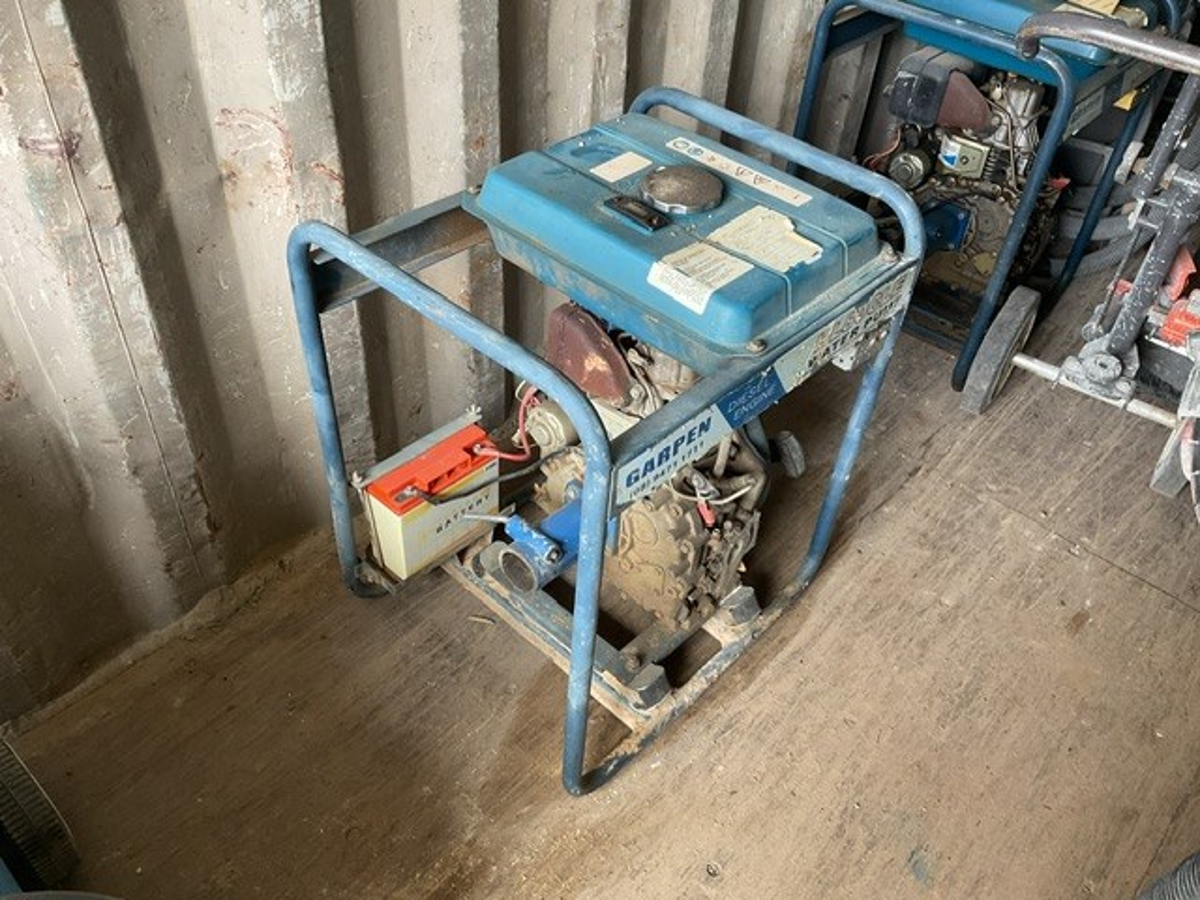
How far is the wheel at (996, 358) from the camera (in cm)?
189.0
